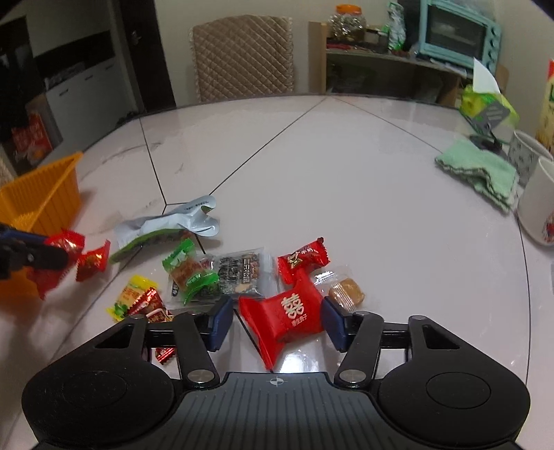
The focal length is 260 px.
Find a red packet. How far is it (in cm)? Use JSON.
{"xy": [312, 257], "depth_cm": 19.5}
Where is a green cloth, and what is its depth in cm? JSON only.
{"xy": [491, 175], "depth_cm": 23.9}
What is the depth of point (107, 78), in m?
1.905
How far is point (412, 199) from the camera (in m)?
0.258
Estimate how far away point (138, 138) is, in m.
0.420
